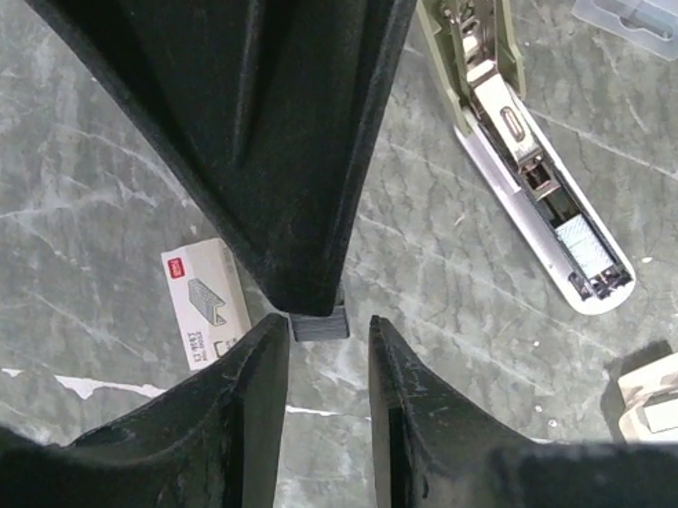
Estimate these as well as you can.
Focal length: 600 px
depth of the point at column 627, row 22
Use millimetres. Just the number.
223
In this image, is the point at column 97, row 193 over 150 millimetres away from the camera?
yes
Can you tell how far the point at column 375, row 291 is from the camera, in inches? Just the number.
10.6
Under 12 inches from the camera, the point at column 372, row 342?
yes
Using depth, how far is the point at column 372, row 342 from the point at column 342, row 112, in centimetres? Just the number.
4.8
